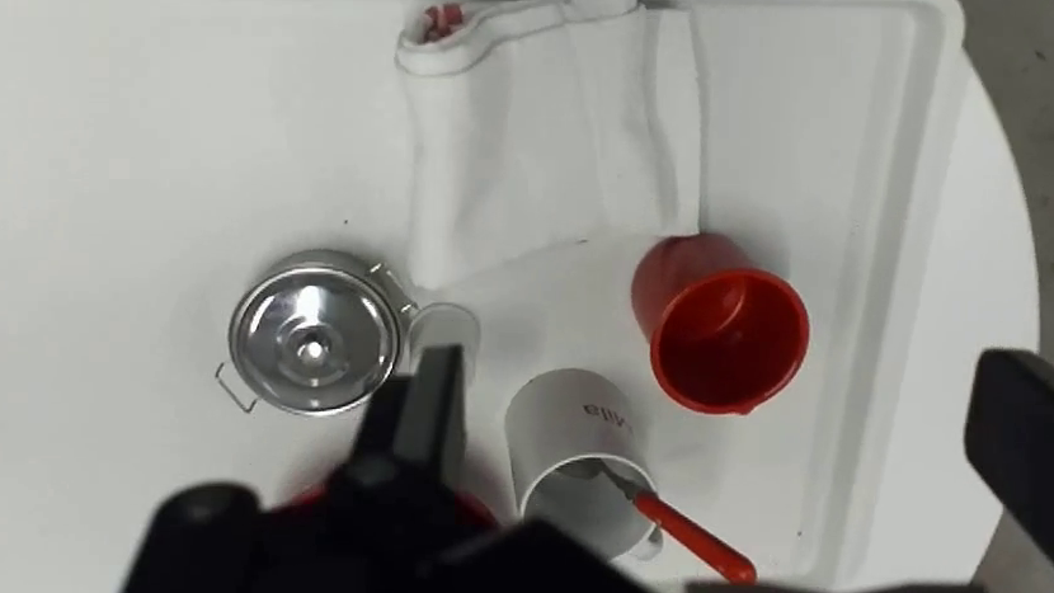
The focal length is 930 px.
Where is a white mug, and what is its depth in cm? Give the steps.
Position in the image: (572, 424)
Endpoints: (513, 476), (641, 458)
Apparent size = sqrt((641 - 513)**2 + (476 - 458)**2) = 129 px
Real size ~ 7.7 cm
Depth = focal length * real size / apparent size = 930 * 7.7 / 129 = 55.5 cm
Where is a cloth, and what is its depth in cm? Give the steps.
Position in the image: (550, 81)
Endpoints: (415, 150), (700, 116)
Apparent size = sqrt((700 - 415)**2 + (150 - 116)**2) = 287 px
Real size ~ 16.8 cm
Depth = focal length * real size / apparent size = 930 * 16.8 / 287 = 54.4 cm
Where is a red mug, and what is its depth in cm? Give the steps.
Position in the image: (719, 313)
Endpoints: (636, 270), (786, 383)
Apparent size = sqrt((786 - 636)**2 + (383 - 270)**2) = 188 px
Real size ~ 11.1 cm
Depth = focal length * real size / apparent size = 930 * 11.1 / 188 = 54.9 cm
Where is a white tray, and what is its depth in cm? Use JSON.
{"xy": [70, 135], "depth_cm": 51.8}
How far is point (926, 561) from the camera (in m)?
0.719
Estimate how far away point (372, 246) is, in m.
0.565
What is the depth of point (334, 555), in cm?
11.0
